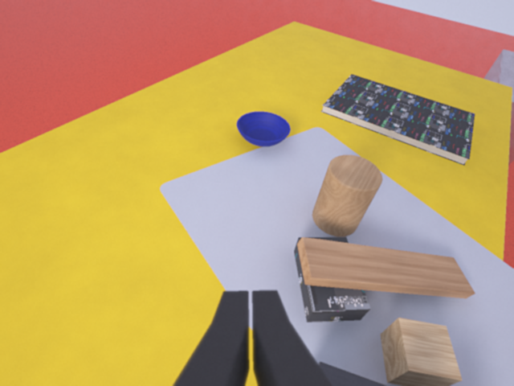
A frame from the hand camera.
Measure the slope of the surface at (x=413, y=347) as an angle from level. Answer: 0 degrees.
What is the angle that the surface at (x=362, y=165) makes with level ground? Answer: 0 degrees.
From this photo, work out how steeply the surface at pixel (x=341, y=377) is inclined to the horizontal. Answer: 0 degrees.
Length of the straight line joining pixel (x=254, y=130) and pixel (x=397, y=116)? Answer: 26.1 centimetres.
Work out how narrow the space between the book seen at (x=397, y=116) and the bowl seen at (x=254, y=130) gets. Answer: 10.4 centimetres.
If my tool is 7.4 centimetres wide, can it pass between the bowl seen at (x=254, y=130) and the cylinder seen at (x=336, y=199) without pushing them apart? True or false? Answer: True.
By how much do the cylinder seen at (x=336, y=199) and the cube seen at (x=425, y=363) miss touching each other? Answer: 10.6 centimetres.
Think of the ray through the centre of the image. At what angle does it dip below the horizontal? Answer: 46 degrees.
